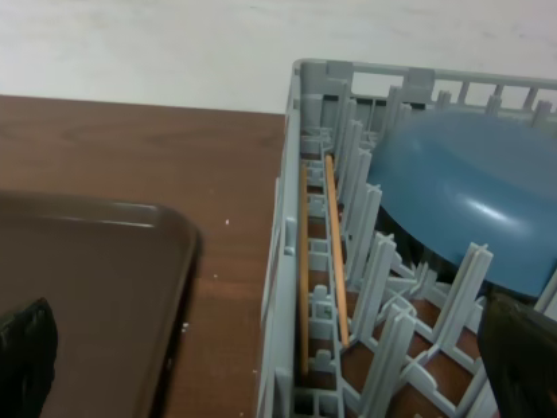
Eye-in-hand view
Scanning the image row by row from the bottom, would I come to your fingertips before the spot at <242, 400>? no
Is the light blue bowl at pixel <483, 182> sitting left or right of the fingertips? right
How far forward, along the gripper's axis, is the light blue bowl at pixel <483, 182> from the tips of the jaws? 17.9 centimetres
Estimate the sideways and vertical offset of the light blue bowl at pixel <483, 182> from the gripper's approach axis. right: 14.3 centimetres and down: 4.8 centimetres
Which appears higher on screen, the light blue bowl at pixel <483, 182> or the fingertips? the light blue bowl at pixel <483, 182>
